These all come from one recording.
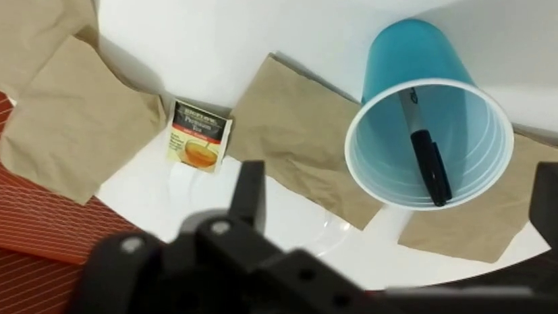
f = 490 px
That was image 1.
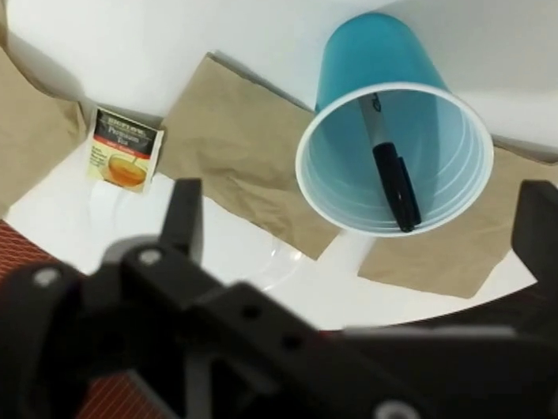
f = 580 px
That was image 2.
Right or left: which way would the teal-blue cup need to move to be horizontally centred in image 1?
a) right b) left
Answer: b) left
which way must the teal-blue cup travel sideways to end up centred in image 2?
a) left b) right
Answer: a) left
